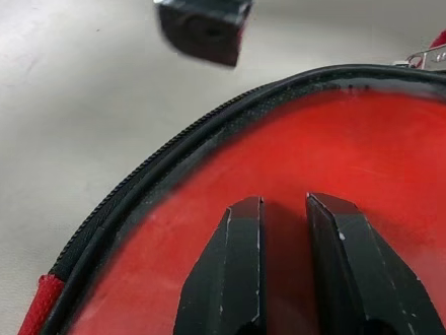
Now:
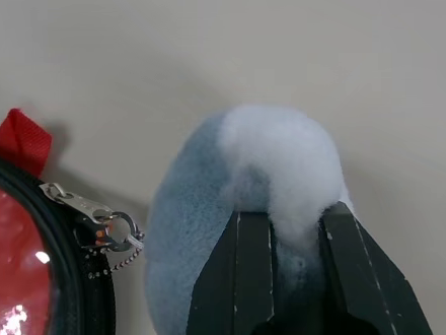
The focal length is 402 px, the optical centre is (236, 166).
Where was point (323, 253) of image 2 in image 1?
on the gripper
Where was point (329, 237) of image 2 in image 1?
on the gripper
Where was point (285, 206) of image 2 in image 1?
moved
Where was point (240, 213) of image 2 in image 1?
on the gripper
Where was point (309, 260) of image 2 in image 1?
moved
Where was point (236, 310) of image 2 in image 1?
on the gripper
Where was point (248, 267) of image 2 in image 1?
on the gripper
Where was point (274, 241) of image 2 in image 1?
on the gripper
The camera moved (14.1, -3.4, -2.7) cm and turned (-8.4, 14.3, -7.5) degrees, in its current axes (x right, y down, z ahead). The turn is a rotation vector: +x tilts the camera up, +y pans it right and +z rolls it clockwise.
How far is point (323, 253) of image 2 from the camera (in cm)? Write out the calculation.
Same point in image 1: it moves with the camera, so can't triangulate
Depth by eye ≈ 7.4 cm
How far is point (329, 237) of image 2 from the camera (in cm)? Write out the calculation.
Same point in image 1: it moves with the camera, so can't triangulate
Depth by eye ≈ 7.3 cm
